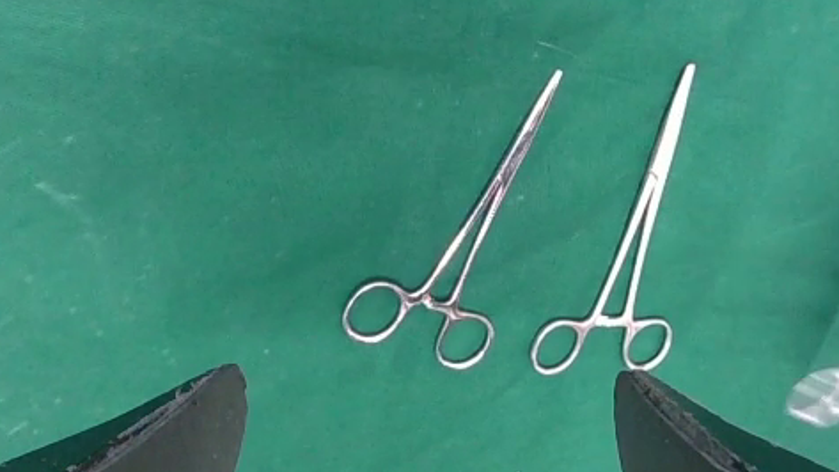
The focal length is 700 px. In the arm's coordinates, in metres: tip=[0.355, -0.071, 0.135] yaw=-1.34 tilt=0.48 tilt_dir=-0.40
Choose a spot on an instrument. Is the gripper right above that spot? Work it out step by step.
Instrument: at (646, 208)
Where the gripper would land: (349, 195)
Gap right in the picture ≈ 0.120 m
Gap up in the picture ≈ -0.018 m
Picture right, in the arm's axes = (cos(yaw), sin(yaw)) = (cos(-1.34), sin(-1.34)) = (0.229, -0.973)
Picture up, in the arm's axes = (-sin(yaw), cos(yaw)) = (0.973, 0.229)
Move = gap right × picture right + gap up × picture up = 0.120 × (0.229, -0.973) + (-0.018) × (0.973, 0.229) = (0.010, -0.121) m
Target = tip + move = (0.355, -0.071) + (0.010, -0.121) = (0.365, -0.192) m
Length of the move = √(0.010² + (-0.121)²) = 0.121 m
Lined up (within 0.02 m)? 0.121 ≥ 0.02, so no
